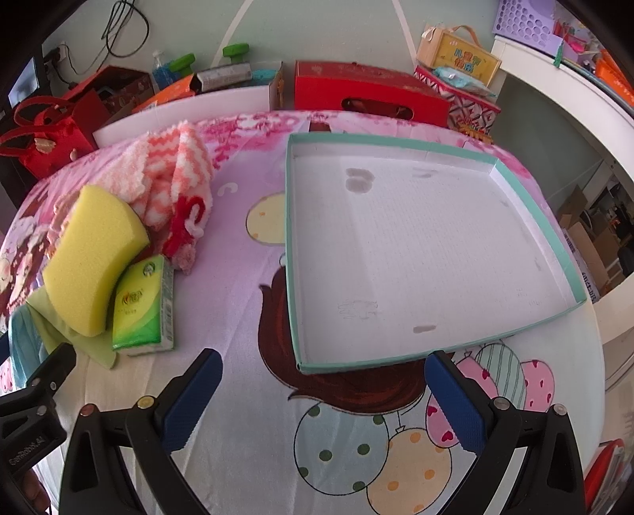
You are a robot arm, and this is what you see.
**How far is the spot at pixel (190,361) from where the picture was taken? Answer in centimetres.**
13.6 cm.

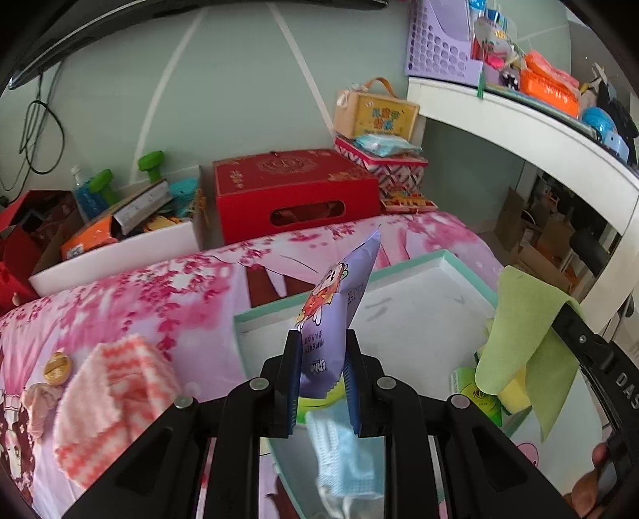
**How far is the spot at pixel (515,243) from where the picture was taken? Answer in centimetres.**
116.8 cm.

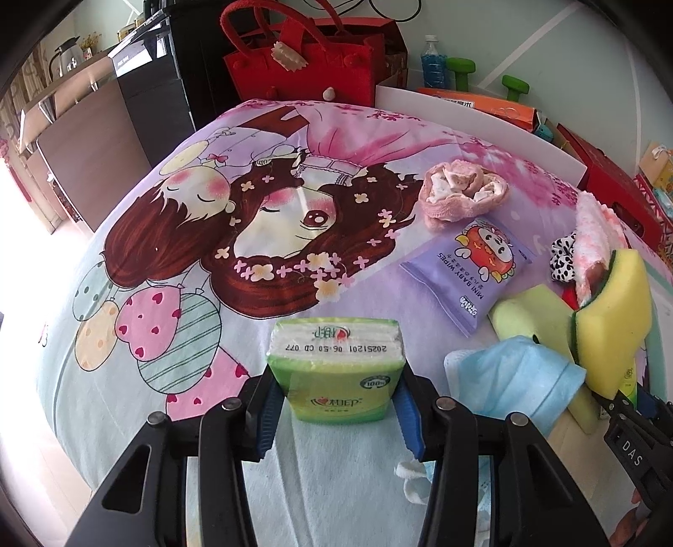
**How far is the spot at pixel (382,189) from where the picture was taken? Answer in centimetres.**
22.0 cm.

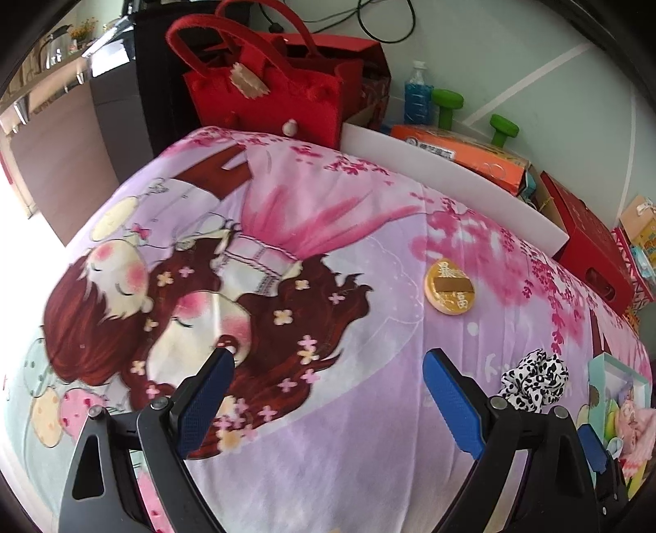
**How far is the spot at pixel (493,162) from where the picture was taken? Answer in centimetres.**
27.6 cm.

